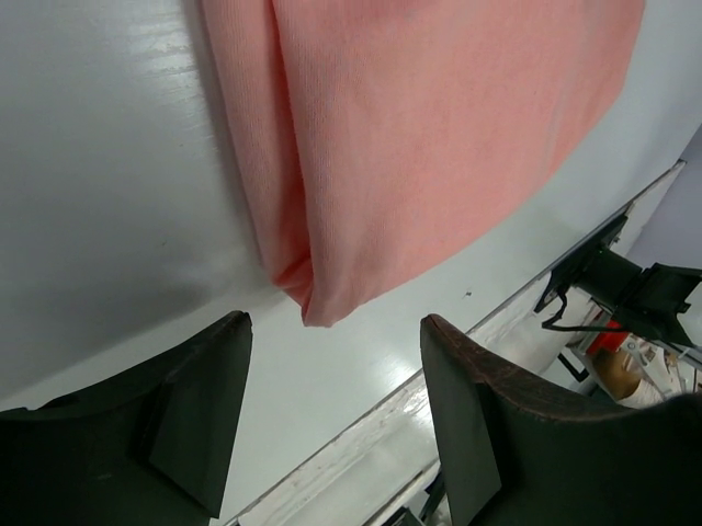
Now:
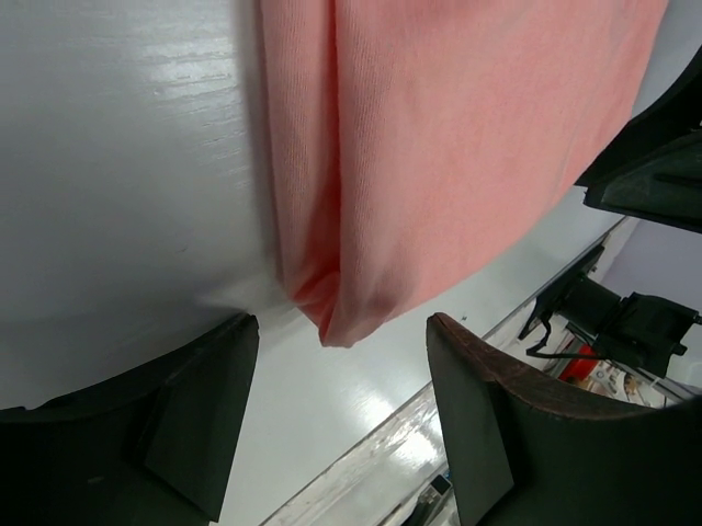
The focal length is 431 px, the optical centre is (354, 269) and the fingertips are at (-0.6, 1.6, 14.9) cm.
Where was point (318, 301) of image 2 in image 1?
[300, 285]
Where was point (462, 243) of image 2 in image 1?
[440, 224]
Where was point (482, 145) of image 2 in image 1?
[450, 131]
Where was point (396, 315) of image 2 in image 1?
[374, 295]
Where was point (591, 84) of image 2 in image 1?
[572, 60]
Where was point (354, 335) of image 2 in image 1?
[332, 316]
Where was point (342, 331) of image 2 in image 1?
[319, 313]
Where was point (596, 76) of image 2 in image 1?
[576, 51]
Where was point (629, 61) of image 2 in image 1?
[615, 33]
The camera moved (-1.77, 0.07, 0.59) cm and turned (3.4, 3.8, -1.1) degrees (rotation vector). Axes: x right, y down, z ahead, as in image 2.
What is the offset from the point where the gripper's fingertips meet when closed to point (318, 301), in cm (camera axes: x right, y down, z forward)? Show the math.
Match in image 1: (300, 285)
Lens distortion: small
With the camera's turn undone = (300, 285) rotated by (-3.4, -3.8, 1.1) degrees = (270, 310)
Shift in x = 270 - 318 = -48 px
Pixels from centre = 270 - 354 = -84 px
Depth = (focal length × move right - pixels from centre × move ahead) / shift = (431 × (-1.77) - (-84) × 0.59) / (-48) = (-762.87 - (-49.56)) / (-48) = -713.31 / (-48) = 14.9 cm
Right of the camera = (x - centre x) × depth / focal length = (318 - 354) × 14.9 / 431 = -1.2 cm
Down from the camera = (y - centre y) × depth / focal length = (301 - 269) × 14.9 / 431 = 1.1 cm
From the fingertips = (right, down, depth) - fingertips = (-1.2, 1.1, 14.9) - (-0.6, 1.6, 14.9) = (-0.6, -0.5, 0.0) cm
Between the fingers? yes
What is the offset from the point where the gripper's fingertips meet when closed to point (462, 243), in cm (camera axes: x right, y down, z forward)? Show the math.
Match in image 1: (440, 224)
Lens distortion: small
With the camera's turn undone = (440, 224) rotated by (-3.4, -3.8, 1.1) degrees = (411, 251)
Shift in x = 411 - 462 = -51 px
Pixels from centre = 411 - 354 = 57 px
Depth = (focal length × move right - pixels from centre × move ahead) / shift = (431 × (-1.77) - 57 × 0.59) / (-51) = (-762.87 - 33.63) / (-51) = -796.5 / (-51) = 15.6 cm
Right of the camera = (x - centre x) × depth / focal length = (462 - 354) × 15.6 / 431 = 3.9 cm
Down from the camera = (y - centre y) × depth / focal length = (243 - 269) × 15.6 / 431 = -0.9 cm
From the fingertips = (right, down, depth) - fingertips = (3.9, -0.9, 15.6) - (-0.6, 1.6, 14.9) = (4.5, -2.5, 0.7) cm
Between the fingers? no
